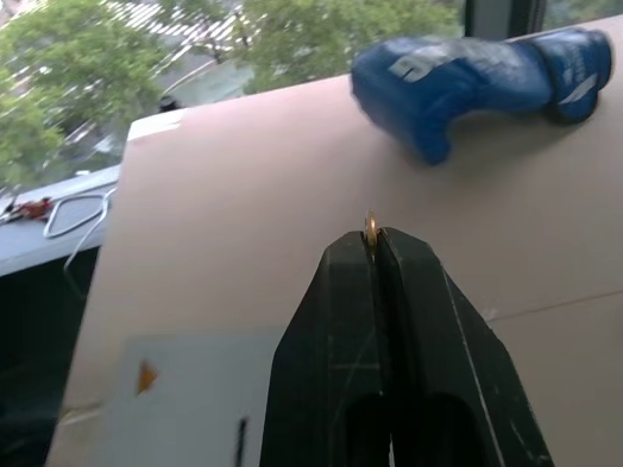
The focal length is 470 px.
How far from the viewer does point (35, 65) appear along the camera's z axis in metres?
1.132

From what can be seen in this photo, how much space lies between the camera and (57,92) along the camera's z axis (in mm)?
1170

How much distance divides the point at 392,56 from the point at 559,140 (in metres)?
0.165

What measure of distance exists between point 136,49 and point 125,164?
30.14 inches

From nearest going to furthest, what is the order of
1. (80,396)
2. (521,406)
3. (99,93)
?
(521,406)
(80,396)
(99,93)

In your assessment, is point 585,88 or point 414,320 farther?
point 585,88

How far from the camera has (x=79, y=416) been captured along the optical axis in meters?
0.314

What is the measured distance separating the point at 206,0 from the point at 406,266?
4.111 feet

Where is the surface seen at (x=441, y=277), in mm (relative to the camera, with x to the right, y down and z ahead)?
(21, 7, 75)

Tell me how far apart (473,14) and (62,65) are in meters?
0.973

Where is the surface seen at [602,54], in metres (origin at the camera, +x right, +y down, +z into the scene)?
(0.255, -0.158, 0.391)

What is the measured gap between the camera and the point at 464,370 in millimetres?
60

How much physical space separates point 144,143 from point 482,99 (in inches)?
15.94

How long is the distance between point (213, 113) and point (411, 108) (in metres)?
0.293

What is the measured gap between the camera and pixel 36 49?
1119 millimetres

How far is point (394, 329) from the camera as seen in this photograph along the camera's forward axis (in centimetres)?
7.0

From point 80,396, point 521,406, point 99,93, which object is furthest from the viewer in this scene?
point 99,93

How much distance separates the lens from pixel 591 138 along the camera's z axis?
39.4 cm

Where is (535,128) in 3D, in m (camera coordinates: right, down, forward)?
(0.205, -0.096, 0.415)

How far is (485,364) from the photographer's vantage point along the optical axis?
2.43 inches

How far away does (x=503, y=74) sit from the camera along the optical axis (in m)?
0.364

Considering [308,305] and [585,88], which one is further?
[585,88]
